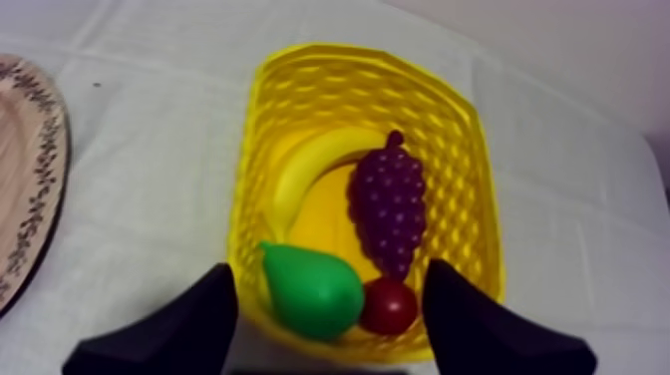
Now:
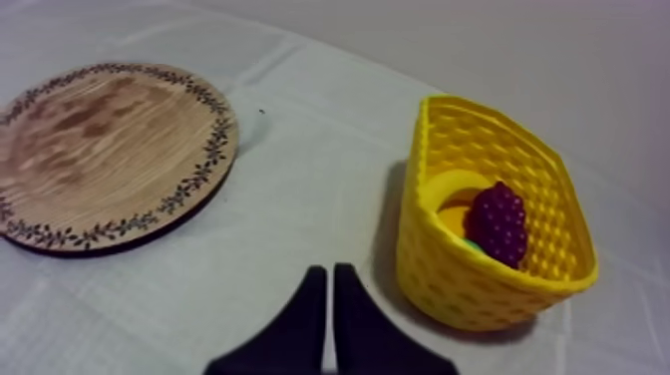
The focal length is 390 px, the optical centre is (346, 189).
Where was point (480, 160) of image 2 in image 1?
[367, 106]
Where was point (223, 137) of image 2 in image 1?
[52, 148]
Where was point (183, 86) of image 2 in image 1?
[11, 79]
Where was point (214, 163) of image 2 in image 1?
[46, 190]
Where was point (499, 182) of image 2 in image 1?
[393, 133]
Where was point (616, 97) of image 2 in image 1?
out of view
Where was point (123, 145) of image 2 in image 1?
out of view
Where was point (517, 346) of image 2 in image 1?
hidden
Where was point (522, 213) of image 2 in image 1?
[421, 183]
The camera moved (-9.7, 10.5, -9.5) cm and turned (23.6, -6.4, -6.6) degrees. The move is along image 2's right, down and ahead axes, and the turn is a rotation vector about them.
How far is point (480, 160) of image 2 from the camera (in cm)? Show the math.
Match in image 1: (367, 106)
Lens distortion: small
With the camera's turn undone = (367, 106) rotated by (-23.6, 6.4, 6.6) degrees = (412, 274)
Shift in y = 274 - 160 = 114 px
Pixels from centre = 274 - 189 = 85 px
Depth = (focal length × move down - pixels from centre × move ahead) / shift = (390 × 10.5 - 85 × (-9.5)) / 114 = (4095 - (-807.5)) / 114 = 4902.5 / 114 = 43.0 cm
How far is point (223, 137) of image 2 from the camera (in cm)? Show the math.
Match in image 1: (52, 148)
Lens distortion: too large to triangulate
Estimated depth ≈ 38.2 cm
